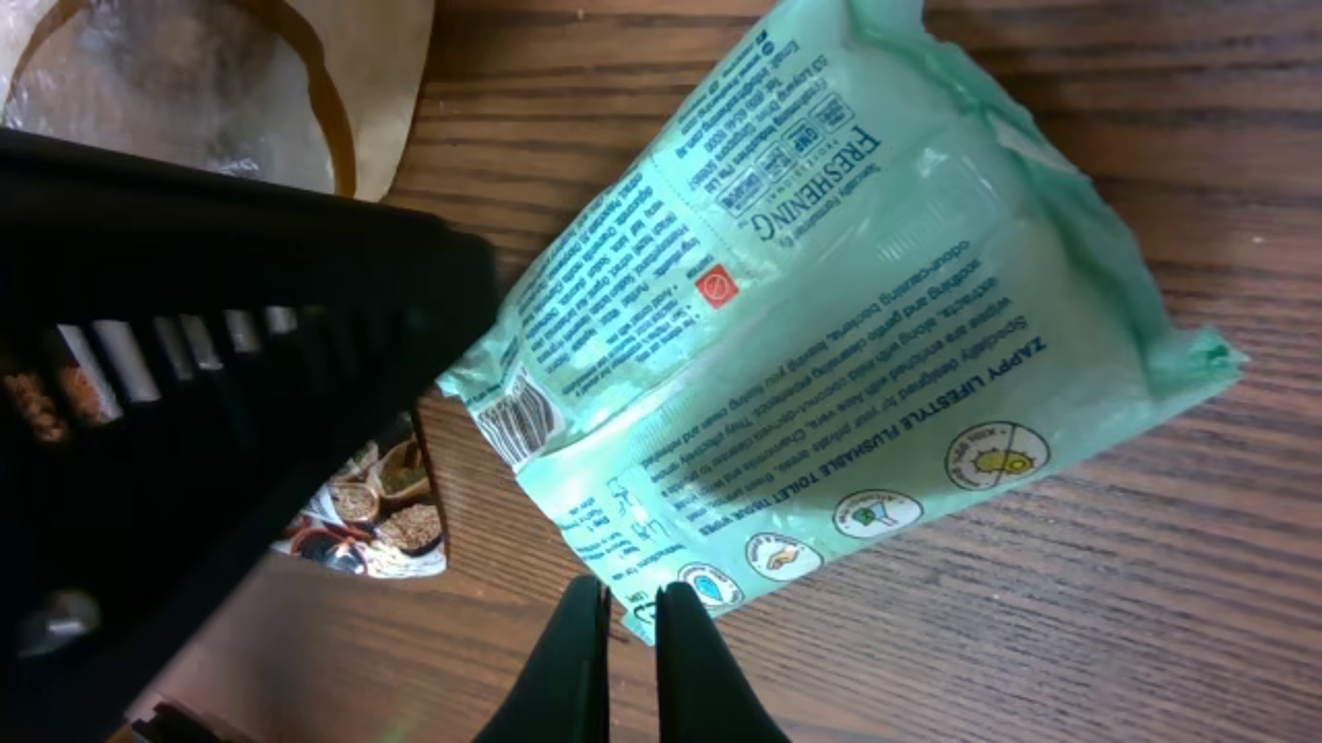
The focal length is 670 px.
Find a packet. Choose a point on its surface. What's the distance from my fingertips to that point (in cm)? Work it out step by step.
Where the fingertips would meet: at (653, 614), depth ~ 9.5 cm
Packet: at (833, 331), depth ~ 9.3 cm
Ahead = object depth - fingertip depth = 9.3 - 9.5 = -0.2 cm
Right of the fingertips ~ 2.5 cm
Down from the fingertips ~ -4.0 cm
Distance = sqrt(ahead**2 + right**2 + down**2) = sqrt((-0.2)**2 + 2.5**2 + (-4.0)**2) = 4.7 cm
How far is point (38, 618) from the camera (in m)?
0.065
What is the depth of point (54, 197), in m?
0.060
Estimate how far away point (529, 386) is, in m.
0.128
